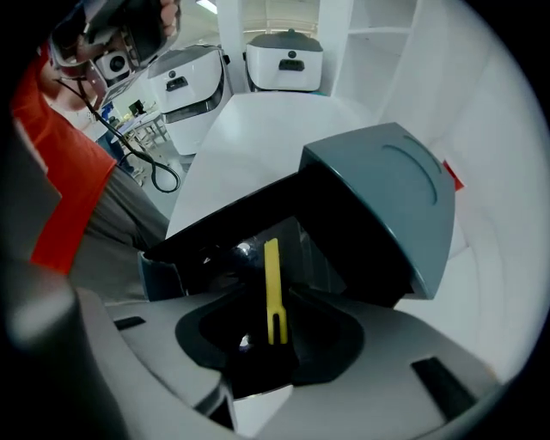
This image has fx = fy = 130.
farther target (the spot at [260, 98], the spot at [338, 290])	the spot at [260, 98]
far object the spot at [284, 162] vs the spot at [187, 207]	the spot at [284, 162]
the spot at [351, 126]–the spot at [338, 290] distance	31.2 cm
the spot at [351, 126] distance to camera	22.5 cm
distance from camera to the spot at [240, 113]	25.0 cm
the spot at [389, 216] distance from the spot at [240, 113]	34.6 cm
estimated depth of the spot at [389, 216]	6.0 cm
